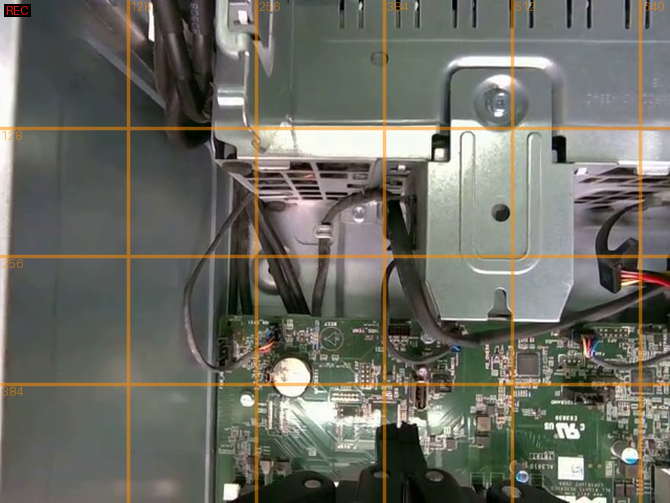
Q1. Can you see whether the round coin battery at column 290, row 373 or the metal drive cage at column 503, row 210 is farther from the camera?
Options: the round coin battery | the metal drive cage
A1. the round coin battery

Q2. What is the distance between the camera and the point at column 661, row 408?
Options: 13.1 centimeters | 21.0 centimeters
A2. 21.0 centimeters

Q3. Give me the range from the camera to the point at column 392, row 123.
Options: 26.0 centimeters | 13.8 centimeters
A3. 13.8 centimeters

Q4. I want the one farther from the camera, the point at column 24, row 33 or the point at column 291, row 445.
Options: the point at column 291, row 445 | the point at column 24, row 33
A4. the point at column 291, row 445

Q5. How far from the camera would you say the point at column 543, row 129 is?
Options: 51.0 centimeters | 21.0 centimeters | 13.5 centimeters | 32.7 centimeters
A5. 13.5 centimeters

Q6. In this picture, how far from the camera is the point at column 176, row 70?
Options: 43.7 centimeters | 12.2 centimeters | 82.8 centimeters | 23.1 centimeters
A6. 12.2 centimeters

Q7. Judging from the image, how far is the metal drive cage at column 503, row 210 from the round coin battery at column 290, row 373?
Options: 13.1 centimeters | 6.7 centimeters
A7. 13.1 centimeters

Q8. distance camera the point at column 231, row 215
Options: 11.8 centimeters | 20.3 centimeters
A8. 20.3 centimeters

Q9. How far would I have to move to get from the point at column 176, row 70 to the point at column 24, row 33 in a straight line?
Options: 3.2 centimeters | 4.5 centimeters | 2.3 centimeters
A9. 4.5 centimeters

